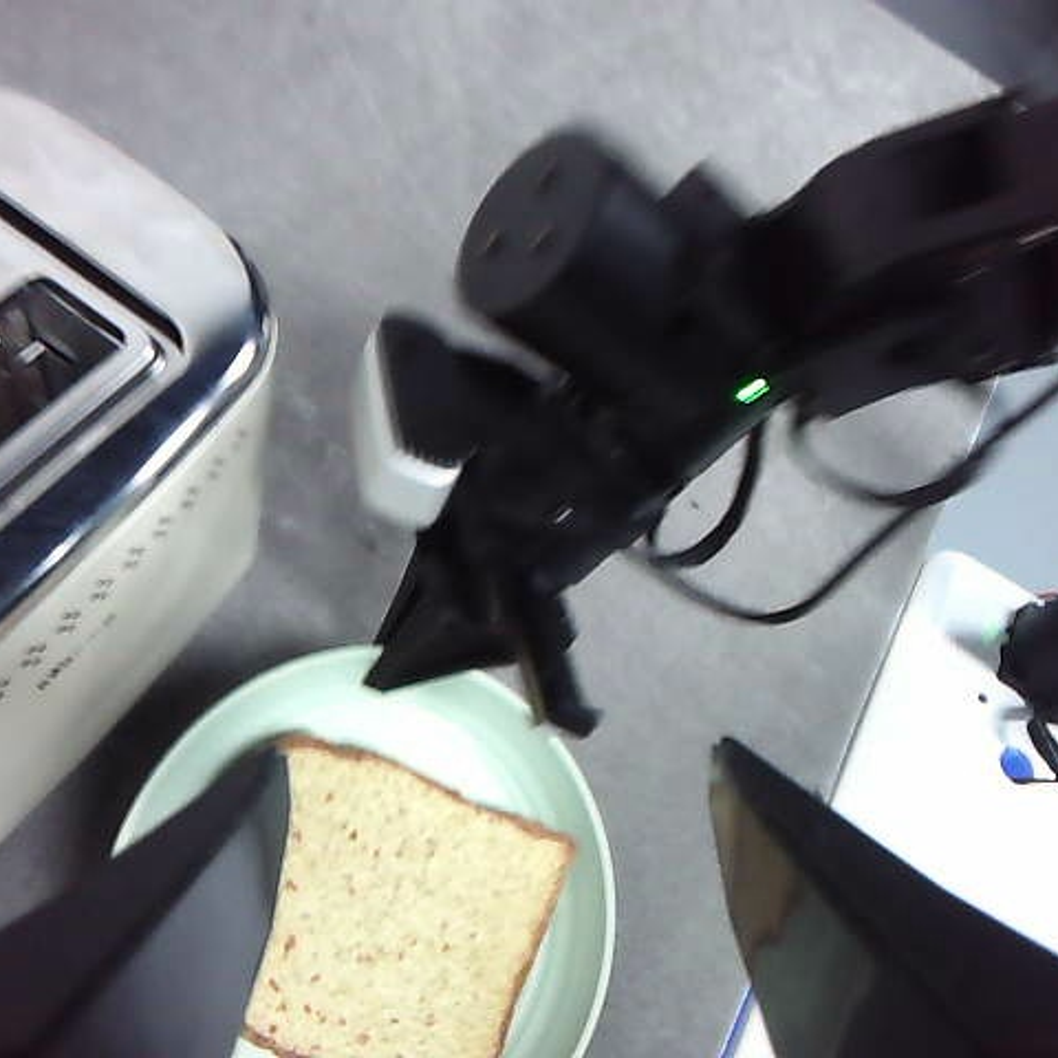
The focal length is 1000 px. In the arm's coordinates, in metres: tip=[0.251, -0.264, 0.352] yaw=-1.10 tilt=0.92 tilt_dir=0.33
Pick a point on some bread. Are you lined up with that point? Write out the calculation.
Bread: at (415, 898)
Spot straight below the gripper: (356, 1025)
Error right in the picture ≈ 0.019 m
Error up in the picture ≈ 0.045 m
Picture right, in the arm's axes = (cos(yaw), sin(yaw)) = (cos(-1.10), sin(-1.10)) = (0.454, -0.891)
Picture up, in the arm's axes = (-sin(yaw), cos(yaw)) = (0.891, 0.454)
Move = error right × picture right + error up × picture up = 0.019 × (0.454, -0.891) + 0.045 × (0.891, 0.454) = (0.049, 0.004) m
New position = tip + move = (0.251, -0.264) + (0.049, 0.004) = (0.300, -0.260) m
Distance to move = √(0.049² + 0.004²) = 0.049 m
Lined up (within 0.02 m)? 0.049 ≥ 0.02, so no
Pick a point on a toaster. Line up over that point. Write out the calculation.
Toaster: at (25, 479)
Spot straight below the gripper: (356, 1025)
Error right in the picture ≈ -0.111 m
Error up in the picture ≈ 0.117 m
Picture right, in the arm's axes = (cos(yaw), sin(yaw)) = (cos(-1.10), sin(-1.10)) = (0.454, -0.891)
Picture up, in the arm's axes = (-sin(yaw), cos(yaw)) = (0.891, 0.454)
Move = error right × picture right + error up × picture up = -0.111 × (0.454, -0.891) + 0.117 × (0.891, 0.454) = (0.054, 0.152) m
New position = tip + move = (0.251, -0.264) + (0.054, 0.152) = (0.305, -0.112) m
Distance to move = √(0.054² + 0.152²) = 0.161 m
Lined up before the move (within 0.02 m)? 0.161 ≥ 0.02, so no
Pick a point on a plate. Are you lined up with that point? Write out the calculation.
Plate: at (459, 728)
Spot straight below the gripper: (356, 1025)
Error right in the picture ≈ 0.037 m
Error up in the picture ≈ 0.120 m
Picture right, in the arm's axes = (cos(yaw), sin(yaw)) = (cos(-1.10), sin(-1.10)) = (0.454, -0.891)
Picture up, in the arm's axes = (-sin(yaw), cos(yaw)) = (0.891, 0.454)
Move = error right × picture right + error up × picture up = 0.037 × (0.454, -0.891) + 0.120 × (0.891, 0.454) = (0.124, 0.022) m
New position = tip + move = (0.251, -0.264) + (0.124, 0.022) = (0.375, -0.242) m
Distance to move = √(0.124² + 0.022²) = 0.126 m
Lined up (within 0.02 m)? 0.126 ≥ 0.02, so no
